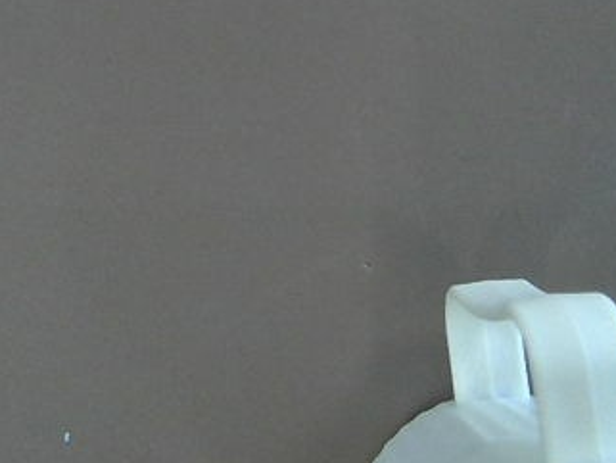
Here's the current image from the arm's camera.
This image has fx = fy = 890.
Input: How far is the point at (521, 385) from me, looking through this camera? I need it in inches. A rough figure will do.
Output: The camera is 9 inches from the point at (521, 385).
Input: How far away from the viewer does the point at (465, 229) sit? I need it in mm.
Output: Roughly 246 millimeters.
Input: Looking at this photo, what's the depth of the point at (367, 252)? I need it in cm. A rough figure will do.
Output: 25 centimeters.
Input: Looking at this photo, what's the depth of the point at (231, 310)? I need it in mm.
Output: Its depth is about 243 millimeters.
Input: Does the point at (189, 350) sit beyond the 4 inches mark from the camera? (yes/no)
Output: Yes.
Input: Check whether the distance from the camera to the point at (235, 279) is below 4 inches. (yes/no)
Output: No.
